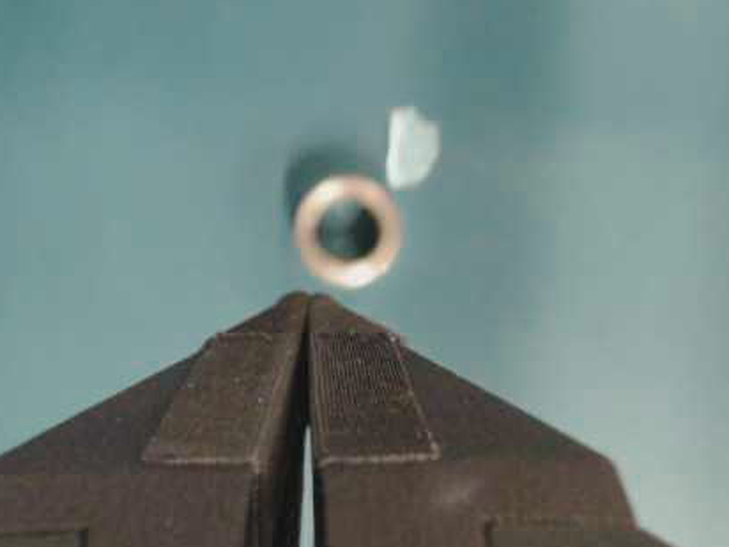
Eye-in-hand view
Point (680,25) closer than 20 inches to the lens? Yes.
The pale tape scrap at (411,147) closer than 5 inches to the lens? No.
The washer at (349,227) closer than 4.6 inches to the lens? No.
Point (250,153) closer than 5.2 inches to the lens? No.
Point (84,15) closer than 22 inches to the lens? Yes.
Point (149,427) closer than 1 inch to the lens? No.
